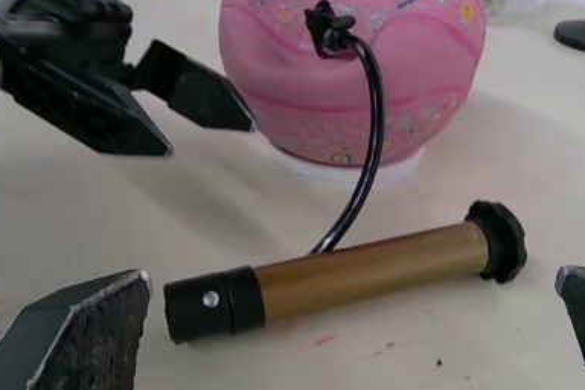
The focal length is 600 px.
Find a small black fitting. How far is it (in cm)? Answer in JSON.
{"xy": [495, 220], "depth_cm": 30.6}
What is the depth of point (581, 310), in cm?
9.7
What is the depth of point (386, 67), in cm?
32.2
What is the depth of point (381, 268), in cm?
28.6
